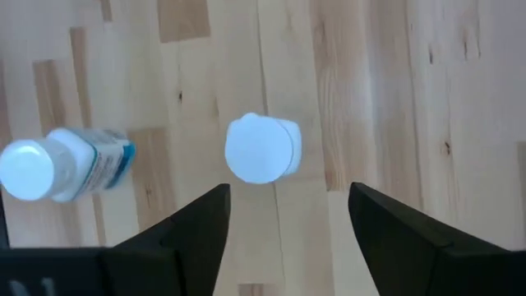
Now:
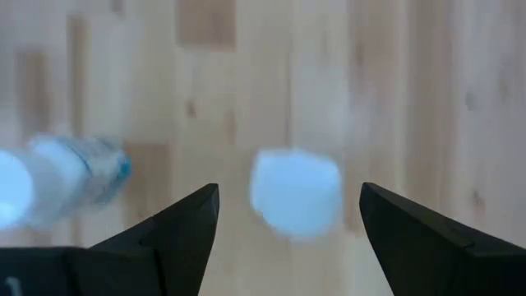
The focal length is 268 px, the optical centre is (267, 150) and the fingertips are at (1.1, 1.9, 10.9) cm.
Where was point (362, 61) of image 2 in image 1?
[324, 31]
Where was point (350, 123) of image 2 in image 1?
[319, 90]
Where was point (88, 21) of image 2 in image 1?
[85, 31]
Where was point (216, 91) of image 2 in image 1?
[198, 77]
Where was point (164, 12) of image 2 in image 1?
[147, 14]
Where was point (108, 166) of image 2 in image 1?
[115, 152]
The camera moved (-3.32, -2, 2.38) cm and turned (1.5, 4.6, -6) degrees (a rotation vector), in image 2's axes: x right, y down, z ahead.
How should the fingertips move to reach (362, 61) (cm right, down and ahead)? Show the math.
Match in image 1: (324, 31)
Lens distortion: small
Without the rotation = (324, 31) rotated by (-1.5, -4.6, 6) degrees = (313, 46)
Shift in x = 313 - 362 = -49 px
Pixels from centre = 313 - 267 = 46 px
Depth = (focal length * move right - pixels from centre * move ahead) / shift = (268 * (-3.32) - 46 * 2.38) / (-49) = (-889.76 - 109.48) / (-49) = -999.24 / (-49) = 20.4 cm
Right of the camera = (x - centre x) * depth / focal length = (362 - 267) * 20.4 / 268 = 7.2 cm
Down from the camera = (y - centre y) * depth / focal length = (61 - 150) * 20.4 / 268 = -6.8 cm
From the fingertips = (right, down, depth) - fingertips = (7.2, -6.8, 20.4) - (1.1, 1.9, 10.9) = (6.1, -8.7, 9.5) cm
Would closing now pinch that exact spot? no
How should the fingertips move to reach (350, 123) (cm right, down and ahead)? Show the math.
Match in image 1: (319, 90)
Lens distortion: small
Without the rotation = (319, 90) rotated by (-1.5, -4.6, 6) degrees = (302, 103)
Shift in x = 302 - 350 = -48 px
Pixels from centre = 302 - 267 = 35 px
Depth = (focal length * move right - pixels from centre * move ahead) / shift = (268 * (-3.32) - 35 * 2.38) / (-48) = (-889.76 - 83.3) / (-48) = -973.06 / (-48) = 20.3 cm
Right of the camera = (x - centre x) * depth / focal length = (350 - 267) * 20.3 / 268 = 6.3 cm
Down from the camera = (y - centre y) * depth / focal length = (123 - 150) * 20.3 / 268 = -2.0 cm
From the fingertips = (right, down, depth) - fingertips = (6.3, -2.0, 20.3) - (1.1, 1.9, 10.9) = (5.2, -3.9, 9.4) cm
Would closing now pinch that exact spot? no
